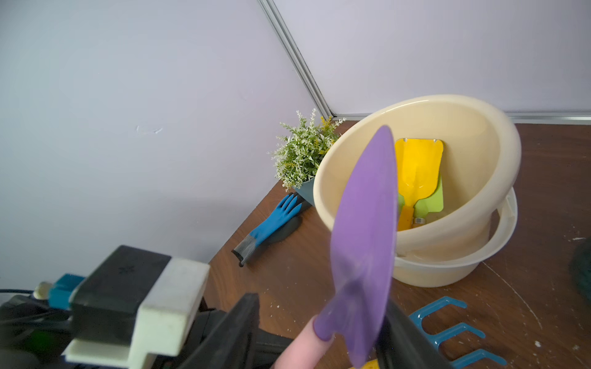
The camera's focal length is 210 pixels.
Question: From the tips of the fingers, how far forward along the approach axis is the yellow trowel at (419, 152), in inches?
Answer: 9.4 in

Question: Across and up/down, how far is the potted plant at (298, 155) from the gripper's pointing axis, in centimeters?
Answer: Left 1.6 cm / down 4.3 cm

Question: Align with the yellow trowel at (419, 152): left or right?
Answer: Right

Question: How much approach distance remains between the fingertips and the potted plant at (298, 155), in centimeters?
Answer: 32.1 cm

